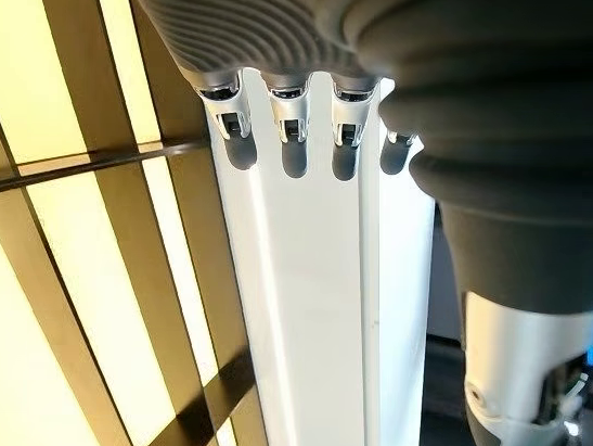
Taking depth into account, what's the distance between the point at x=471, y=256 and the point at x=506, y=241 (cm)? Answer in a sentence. Measured point to point, the point at x=471, y=256 and the point at x=506, y=241 are 0.8 centimetres apart.
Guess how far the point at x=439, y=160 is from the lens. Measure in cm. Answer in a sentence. The depth of the point at x=439, y=160 is 6.3 centimetres.
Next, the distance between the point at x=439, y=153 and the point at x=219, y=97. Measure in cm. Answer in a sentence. The direct distance between the point at x=439, y=153 and the point at x=219, y=97 works out to 9.2 centimetres.
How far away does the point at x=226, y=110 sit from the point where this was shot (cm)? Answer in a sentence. Relative to the camera, the point at x=226, y=110 sits at a depth of 13.9 centimetres.
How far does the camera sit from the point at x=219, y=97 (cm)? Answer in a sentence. Looking through the camera, the point at x=219, y=97 is about 12.8 centimetres away.
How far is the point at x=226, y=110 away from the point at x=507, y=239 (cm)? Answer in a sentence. As the crow flies, the point at x=226, y=110 to the point at x=507, y=239 is 11.3 centimetres.
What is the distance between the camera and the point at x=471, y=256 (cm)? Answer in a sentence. The picture puts the point at x=471, y=256 at a depth of 6.7 centimetres.
